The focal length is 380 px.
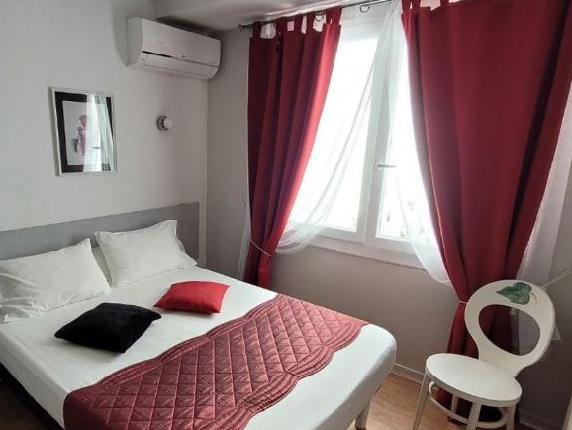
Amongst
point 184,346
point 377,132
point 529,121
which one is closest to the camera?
point 184,346

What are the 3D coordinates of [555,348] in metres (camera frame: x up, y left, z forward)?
(-0.73, -1.39, 2.23)

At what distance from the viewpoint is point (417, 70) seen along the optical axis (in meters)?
2.36

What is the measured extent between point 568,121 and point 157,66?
2434 mm

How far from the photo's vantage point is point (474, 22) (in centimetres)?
220

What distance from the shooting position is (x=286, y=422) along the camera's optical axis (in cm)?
133

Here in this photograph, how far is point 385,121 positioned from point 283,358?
64.5 inches

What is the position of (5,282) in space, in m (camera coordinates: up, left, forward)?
(-0.38, 1.58, 1.85)

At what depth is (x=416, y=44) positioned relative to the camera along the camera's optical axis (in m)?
2.36

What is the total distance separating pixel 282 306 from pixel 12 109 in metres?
1.99

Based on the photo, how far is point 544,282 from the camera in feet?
7.25

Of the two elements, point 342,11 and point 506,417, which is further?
point 342,11

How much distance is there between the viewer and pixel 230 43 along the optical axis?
3138 mm

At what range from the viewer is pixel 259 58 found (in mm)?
2926

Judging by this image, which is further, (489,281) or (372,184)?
(372,184)

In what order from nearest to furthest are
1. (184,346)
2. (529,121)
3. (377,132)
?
(184,346)
(529,121)
(377,132)

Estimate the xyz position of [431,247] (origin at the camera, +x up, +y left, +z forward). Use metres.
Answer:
(-0.21, -0.83, 2.43)

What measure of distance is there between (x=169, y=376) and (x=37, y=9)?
2.23 meters

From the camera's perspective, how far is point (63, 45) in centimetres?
226

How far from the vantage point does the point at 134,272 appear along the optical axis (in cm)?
245

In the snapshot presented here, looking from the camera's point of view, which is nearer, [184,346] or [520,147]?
[184,346]

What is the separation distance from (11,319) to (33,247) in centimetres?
56

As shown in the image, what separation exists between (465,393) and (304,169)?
165 cm
